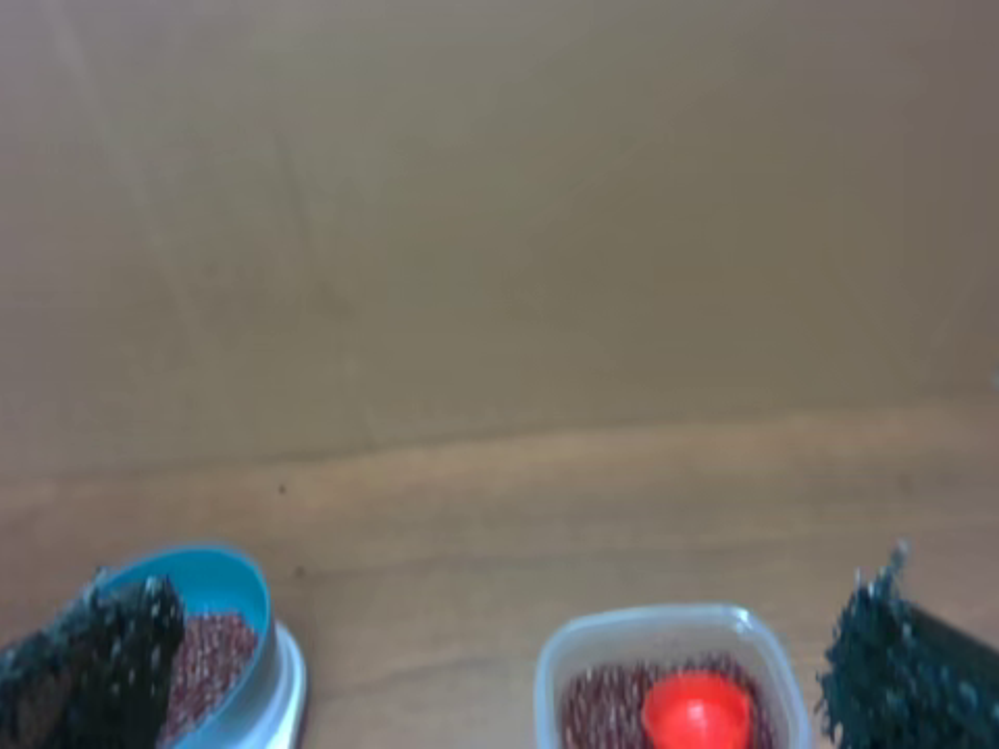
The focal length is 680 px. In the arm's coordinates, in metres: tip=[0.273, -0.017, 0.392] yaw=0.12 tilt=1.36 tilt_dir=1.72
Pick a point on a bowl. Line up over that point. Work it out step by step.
Bowl: pixel (656, 633)
Where the gripper would land: below the picture
Error right in the picture ~ 0.056 m
Error up in the picture ~ 0.209 m
Picture right, in the arm's axes = (cos(yaw), sin(yaw)) = (cos(0.12), sin(0.12)) = (0.993, 0.120)
Picture up, in the arm's axes = (-sin(yaw), cos(yaw)) = (-0.120, 0.993)
Move = error right * picture right + error up * picture up = 0.056 * (0.993, 0.120) + 0.209 * (-0.120, 0.993) = (0.031, 0.214) m
New position = tip + move = (0.273, -0.017) + (0.031, 0.214) = (0.304, 0.197) m
Distance to move = sqrt(0.031**2 + 0.214**2) = 0.216 m
Lined up before the move (within 0.02 m)? 0.216 >= 0.02, so no
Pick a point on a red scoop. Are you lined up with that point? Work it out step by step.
Red scoop: pixel (698, 708)
Where the gripper would land: below the picture
Error right in the picture ~ 0.076 m
Error up in the picture ~ 0.162 m
Picture right, in the arm's axes = (cos(yaw), sin(yaw)) = (cos(0.12), sin(0.12)) = (0.993, 0.120)
Picture up, in the arm's axes = (-sin(yaw), cos(yaw)) = (-0.120, 0.993)
Move = error right * picture right + error up * picture up = 0.076 * (0.993, 0.120) + 0.162 * (-0.120, 0.993) = (0.056, 0.170) m
New position = tip + move = (0.273, -0.017) + (0.056, 0.170) = (0.329, 0.153) m
Distance to move = sqrt(0.056**2 + 0.170**2) = 0.179 m
Lined up (within 0.02 m)? 0.179 >= 0.02, so no
